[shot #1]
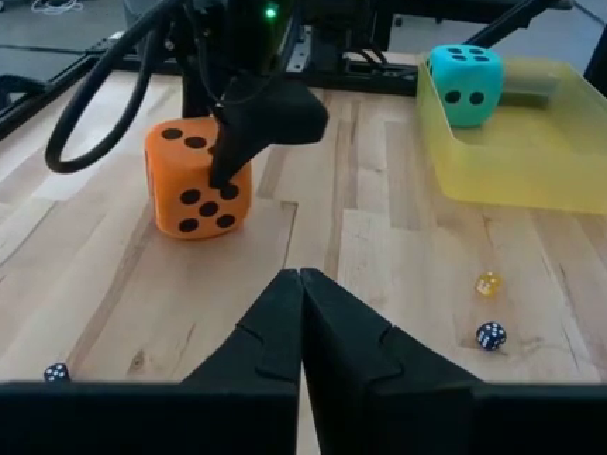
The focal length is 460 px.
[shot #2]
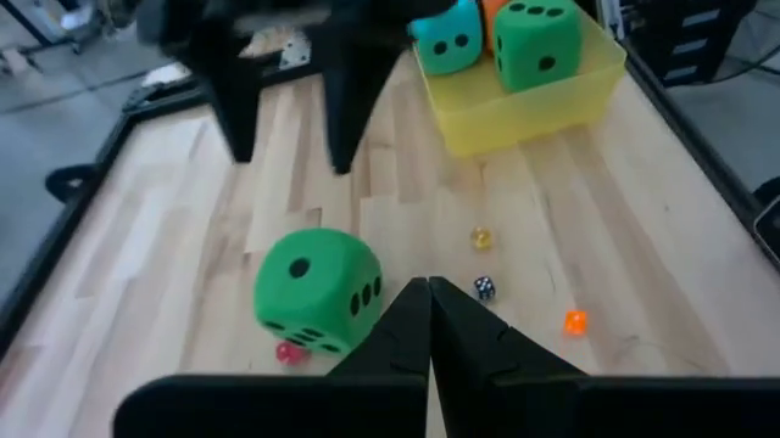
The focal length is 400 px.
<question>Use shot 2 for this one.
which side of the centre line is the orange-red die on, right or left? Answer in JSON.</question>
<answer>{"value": "right"}</answer>
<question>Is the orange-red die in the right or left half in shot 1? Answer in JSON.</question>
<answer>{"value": "left"}</answer>
